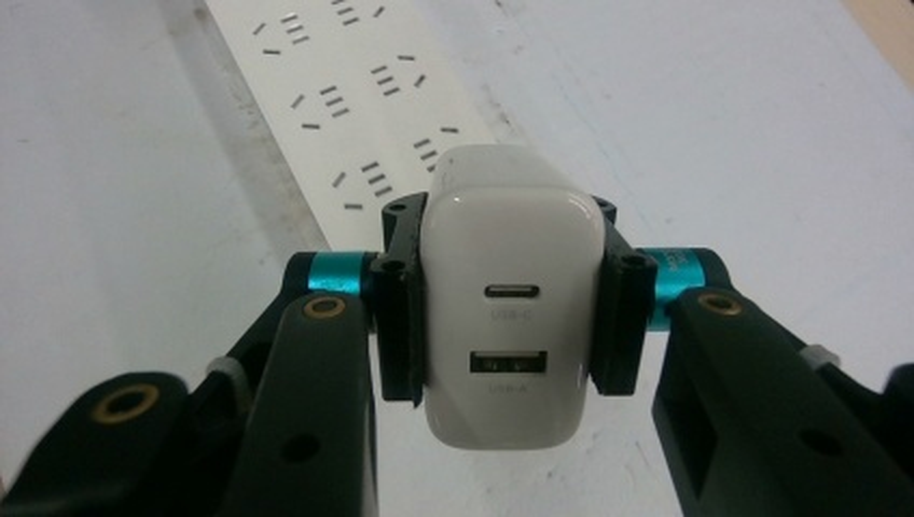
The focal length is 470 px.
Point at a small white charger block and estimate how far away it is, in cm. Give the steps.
Location: (511, 225)
Opposite edges: (427, 297), (596, 297)
Size in pixels = 596 - 427 = 169 px
Real size ≈ 3.2 cm
Depth = focal length · real size / size in pixels = 470 · 3.2 / 169 = 8.9 cm
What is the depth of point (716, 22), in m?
0.282
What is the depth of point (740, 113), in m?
0.267
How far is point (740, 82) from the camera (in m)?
0.272
